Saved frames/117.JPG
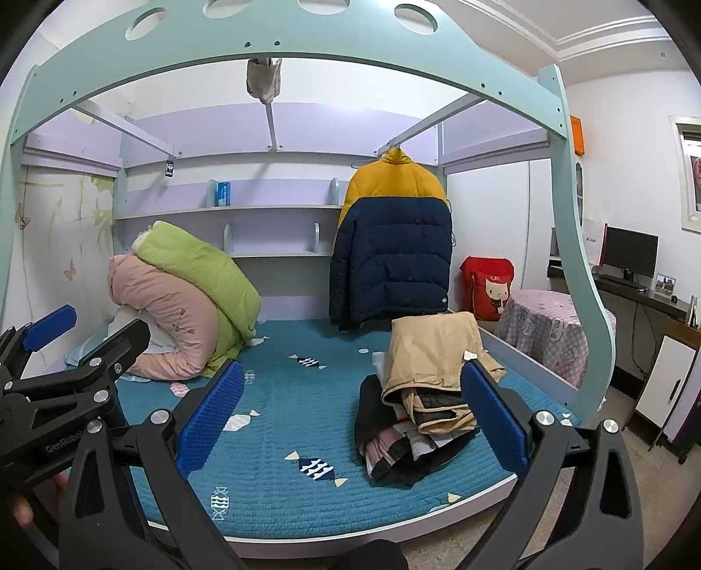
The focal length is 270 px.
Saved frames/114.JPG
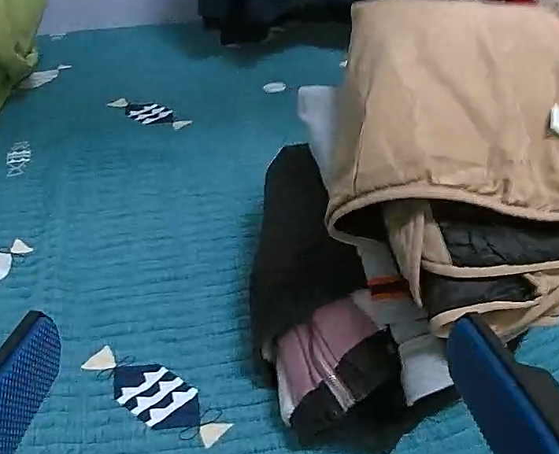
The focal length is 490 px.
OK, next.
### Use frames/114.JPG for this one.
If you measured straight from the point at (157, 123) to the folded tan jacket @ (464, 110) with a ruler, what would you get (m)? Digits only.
0.60

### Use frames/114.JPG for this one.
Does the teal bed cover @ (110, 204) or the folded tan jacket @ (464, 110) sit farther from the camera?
teal bed cover

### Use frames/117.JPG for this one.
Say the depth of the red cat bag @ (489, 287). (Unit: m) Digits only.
1.53

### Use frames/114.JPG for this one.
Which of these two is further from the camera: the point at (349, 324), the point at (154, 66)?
point at (154, 66)

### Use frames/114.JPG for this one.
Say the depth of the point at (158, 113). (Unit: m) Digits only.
0.83

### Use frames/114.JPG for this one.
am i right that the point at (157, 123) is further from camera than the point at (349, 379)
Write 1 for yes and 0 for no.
1

